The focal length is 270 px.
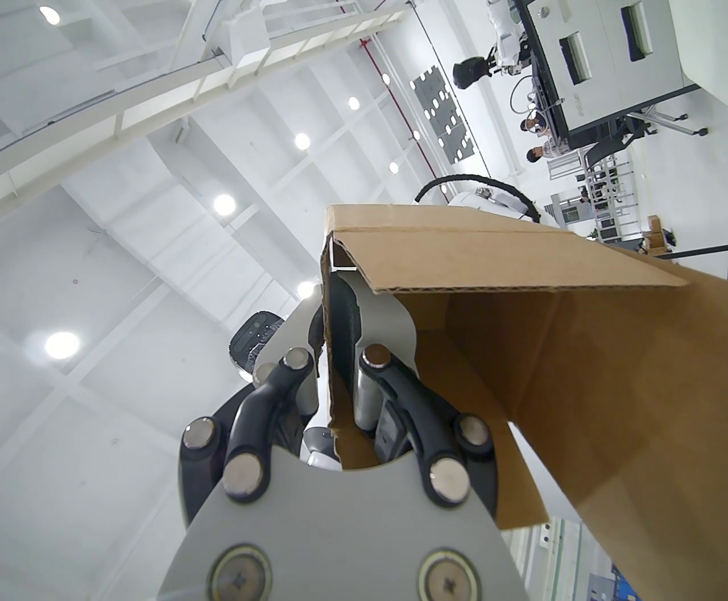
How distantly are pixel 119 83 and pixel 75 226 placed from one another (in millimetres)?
1887

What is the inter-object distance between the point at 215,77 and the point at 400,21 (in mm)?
5770

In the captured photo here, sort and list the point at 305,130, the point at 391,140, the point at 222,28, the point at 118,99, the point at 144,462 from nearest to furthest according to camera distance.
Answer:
the point at 118,99, the point at 144,462, the point at 222,28, the point at 305,130, the point at 391,140

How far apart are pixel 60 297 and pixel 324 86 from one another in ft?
19.216

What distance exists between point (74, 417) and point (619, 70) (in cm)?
467.6

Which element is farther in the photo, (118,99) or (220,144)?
(220,144)

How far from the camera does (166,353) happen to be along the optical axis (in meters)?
3.251

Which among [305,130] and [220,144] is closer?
[220,144]

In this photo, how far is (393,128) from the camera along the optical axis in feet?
22.971

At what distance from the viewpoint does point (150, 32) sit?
11.084 ft

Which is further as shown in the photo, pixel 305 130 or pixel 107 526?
pixel 305 130

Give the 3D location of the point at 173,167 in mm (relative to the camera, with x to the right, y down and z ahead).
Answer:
(-2610, -1766, 3718)

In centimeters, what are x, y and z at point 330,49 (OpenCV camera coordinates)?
(-61.2, -520.7, 557.4)

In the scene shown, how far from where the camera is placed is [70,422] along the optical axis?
268.3cm

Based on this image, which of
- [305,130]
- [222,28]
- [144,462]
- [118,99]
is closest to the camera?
[118,99]

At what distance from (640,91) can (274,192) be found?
14.500 feet

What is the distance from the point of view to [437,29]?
243.78 inches

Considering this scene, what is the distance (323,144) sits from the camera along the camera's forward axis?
5249mm

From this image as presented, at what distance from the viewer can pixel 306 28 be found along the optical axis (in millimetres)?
4792

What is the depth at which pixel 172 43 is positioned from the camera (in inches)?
140.25

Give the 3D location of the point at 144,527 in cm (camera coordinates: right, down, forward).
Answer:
(-255.2, 277.8, 297.4)

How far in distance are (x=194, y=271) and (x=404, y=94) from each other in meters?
7.029

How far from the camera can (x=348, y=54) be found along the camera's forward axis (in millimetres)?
6414
